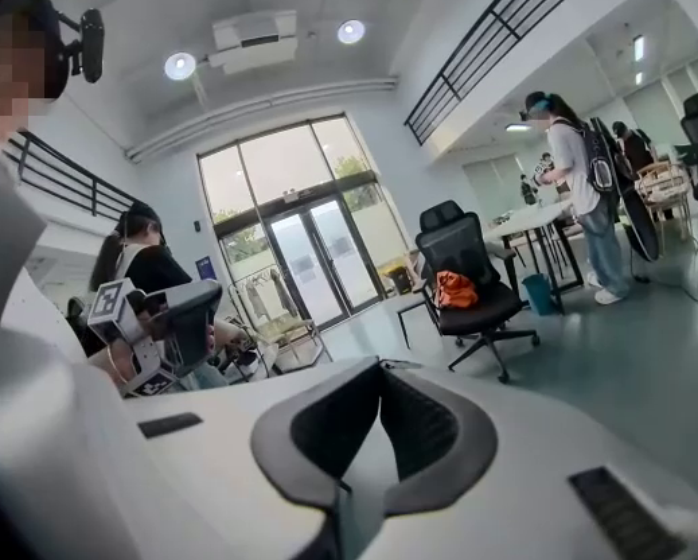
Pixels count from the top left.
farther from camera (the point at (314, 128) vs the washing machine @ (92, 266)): Not in this picture.
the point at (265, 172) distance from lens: 383 cm.
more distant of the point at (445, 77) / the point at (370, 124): The point at (370, 124).
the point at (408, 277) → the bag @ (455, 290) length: 286 cm.
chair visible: Yes.
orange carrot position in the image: Not in view.
